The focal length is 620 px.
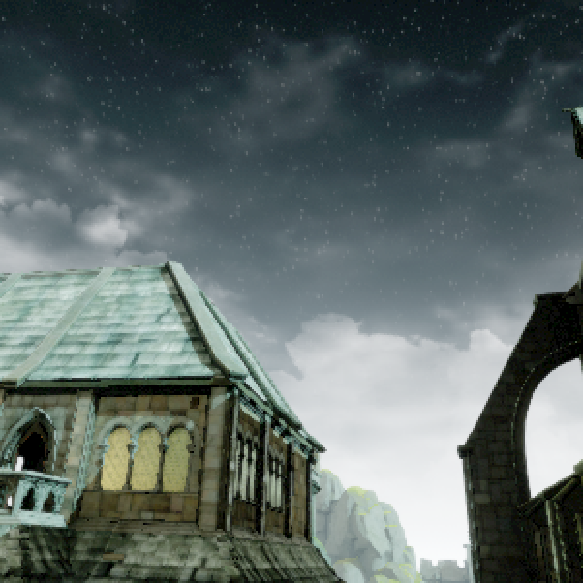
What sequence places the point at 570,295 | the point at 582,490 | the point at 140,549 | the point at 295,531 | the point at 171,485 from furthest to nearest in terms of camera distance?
the point at 171,485, the point at 295,531, the point at 570,295, the point at 140,549, the point at 582,490

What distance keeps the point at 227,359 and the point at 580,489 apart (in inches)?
397

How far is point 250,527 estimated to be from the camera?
2054cm

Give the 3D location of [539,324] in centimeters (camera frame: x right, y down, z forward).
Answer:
(982, 115, 2523)

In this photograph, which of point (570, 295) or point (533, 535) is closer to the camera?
point (533, 535)

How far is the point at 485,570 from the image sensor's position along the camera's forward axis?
22.7 m

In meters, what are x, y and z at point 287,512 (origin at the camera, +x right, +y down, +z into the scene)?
(-0.21, 8.40, 25.29)

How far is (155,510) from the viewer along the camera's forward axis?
59.3 ft

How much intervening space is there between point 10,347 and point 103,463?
624 centimetres

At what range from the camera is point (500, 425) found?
24.2 meters

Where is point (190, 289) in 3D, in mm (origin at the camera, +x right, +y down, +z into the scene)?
(-3887, -206, 23664)

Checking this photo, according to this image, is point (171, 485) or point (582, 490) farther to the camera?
point (171, 485)

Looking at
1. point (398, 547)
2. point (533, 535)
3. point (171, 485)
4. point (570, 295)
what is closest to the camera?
point (533, 535)

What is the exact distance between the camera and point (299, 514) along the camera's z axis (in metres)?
27.9

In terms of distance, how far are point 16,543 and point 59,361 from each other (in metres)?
6.75

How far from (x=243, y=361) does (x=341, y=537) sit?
6468 cm

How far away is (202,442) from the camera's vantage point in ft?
60.7

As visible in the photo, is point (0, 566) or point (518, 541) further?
point (518, 541)

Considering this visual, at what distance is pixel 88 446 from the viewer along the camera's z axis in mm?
19130

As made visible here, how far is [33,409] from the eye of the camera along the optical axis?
65.1 feet

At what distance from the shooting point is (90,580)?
16.6 m

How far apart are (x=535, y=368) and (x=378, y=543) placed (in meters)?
64.1

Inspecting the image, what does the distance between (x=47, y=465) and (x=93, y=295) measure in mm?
7225
